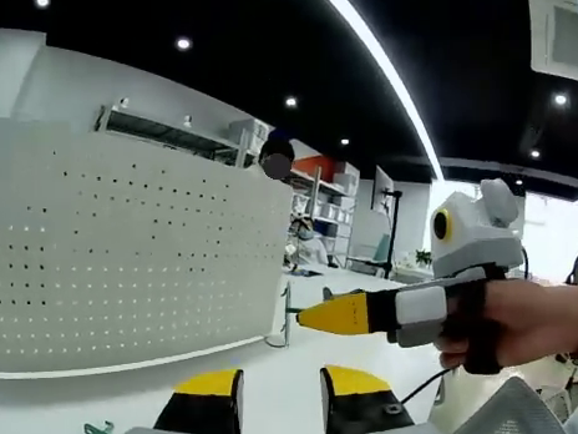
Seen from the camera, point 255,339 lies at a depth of 57.0 cm.
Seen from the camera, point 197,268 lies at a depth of 43.7 cm.
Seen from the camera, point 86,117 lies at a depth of 189.1 cm.
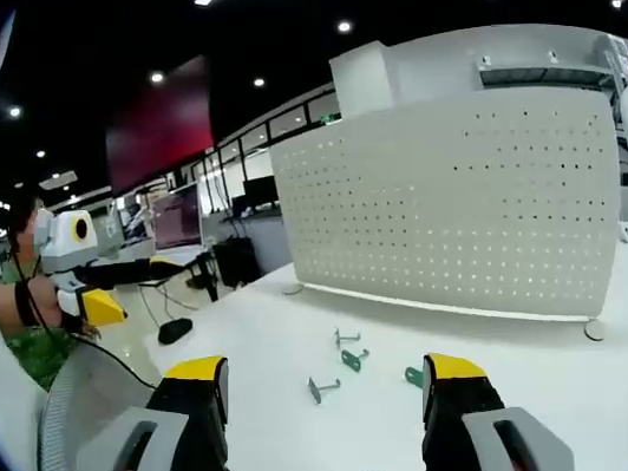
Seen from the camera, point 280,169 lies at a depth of 58.5 cm.
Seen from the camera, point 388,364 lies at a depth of 31.7 cm.
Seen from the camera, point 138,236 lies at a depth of 399.3 cm.
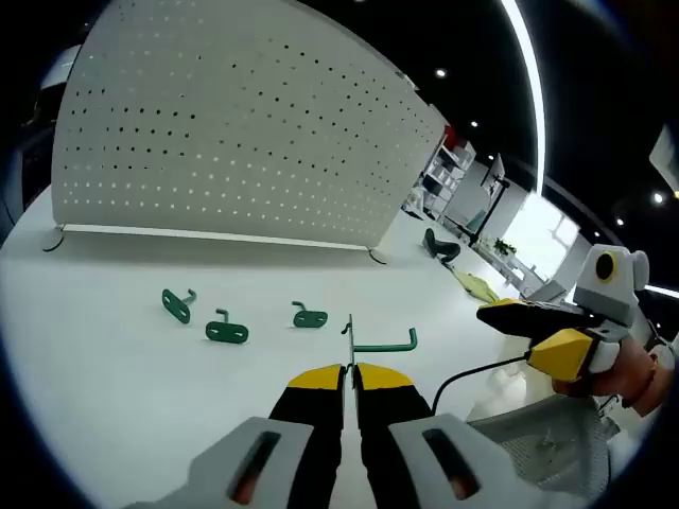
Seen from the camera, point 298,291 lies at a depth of 31.8 cm.
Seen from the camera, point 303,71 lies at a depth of 22.3 cm.
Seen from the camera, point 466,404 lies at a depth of 25.1 cm.
